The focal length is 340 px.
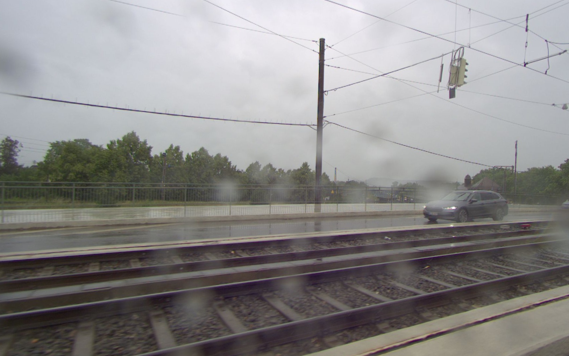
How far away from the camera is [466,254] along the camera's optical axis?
22.0 feet

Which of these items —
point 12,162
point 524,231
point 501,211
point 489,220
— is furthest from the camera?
point 12,162

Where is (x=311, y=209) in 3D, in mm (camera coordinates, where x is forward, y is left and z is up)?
(18104, -1415, -1577)

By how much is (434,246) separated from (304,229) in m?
3.85

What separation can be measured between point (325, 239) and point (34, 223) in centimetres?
1065

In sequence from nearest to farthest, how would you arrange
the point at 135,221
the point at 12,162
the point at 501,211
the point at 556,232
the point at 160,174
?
the point at 556,232 → the point at 135,221 → the point at 501,211 → the point at 160,174 → the point at 12,162

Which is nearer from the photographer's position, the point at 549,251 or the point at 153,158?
the point at 549,251

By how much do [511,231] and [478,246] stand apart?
11.1 feet

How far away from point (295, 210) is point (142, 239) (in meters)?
10.1

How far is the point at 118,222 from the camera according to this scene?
14.0m

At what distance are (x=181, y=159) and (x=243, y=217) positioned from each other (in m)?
63.2

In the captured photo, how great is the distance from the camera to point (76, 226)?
13.4m

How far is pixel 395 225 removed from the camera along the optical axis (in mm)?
11218

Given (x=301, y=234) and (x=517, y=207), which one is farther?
(x=517, y=207)

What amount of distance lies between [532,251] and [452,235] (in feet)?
6.09

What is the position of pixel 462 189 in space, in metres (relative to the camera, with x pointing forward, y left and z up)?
(30.25, -16.13, -1.01)

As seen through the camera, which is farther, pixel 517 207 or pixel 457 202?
pixel 517 207

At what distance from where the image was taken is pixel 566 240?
27.8 feet

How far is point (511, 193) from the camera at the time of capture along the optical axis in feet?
113

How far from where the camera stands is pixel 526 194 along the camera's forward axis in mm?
35707

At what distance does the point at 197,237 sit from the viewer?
8.50m

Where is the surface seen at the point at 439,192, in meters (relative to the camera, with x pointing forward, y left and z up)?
(29.16, -13.53, -1.18)

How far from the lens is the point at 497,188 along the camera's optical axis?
3305 cm
